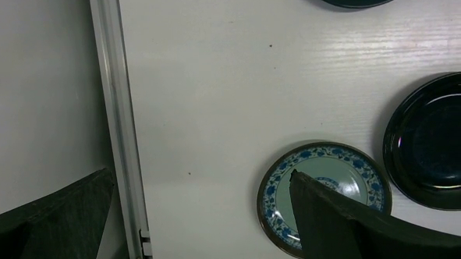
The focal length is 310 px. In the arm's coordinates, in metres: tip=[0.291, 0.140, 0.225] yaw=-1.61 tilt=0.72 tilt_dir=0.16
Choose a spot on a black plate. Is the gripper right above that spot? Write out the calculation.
Black plate: at (422, 143)
Where the gripper would land: (238, 124)
Gap right in the image: about 0.201 m
Gap up in the image: about -0.018 m
Image right, in the arm's axes = (cos(yaw), sin(yaw)) = (cos(-1.61), sin(-1.61)) = (-0.039, -0.999)
Image up, in the arm's axes = (-sin(yaw), cos(yaw)) = (0.999, -0.039)
Move = gap right * image right + gap up * image up = 0.201 * (-0.039, -0.999) + (-0.018) * (0.999, -0.039) = (-0.026, -0.200) m
New position = tip + move = (0.291, 0.140) + (-0.026, -0.200) = (0.265, -0.060) m
Length of the move = sqrt((-0.026)^2 + (-0.200)^2) = 0.202 m
Lined up (within 0.02 m)? 0.202 >= 0.02, so no
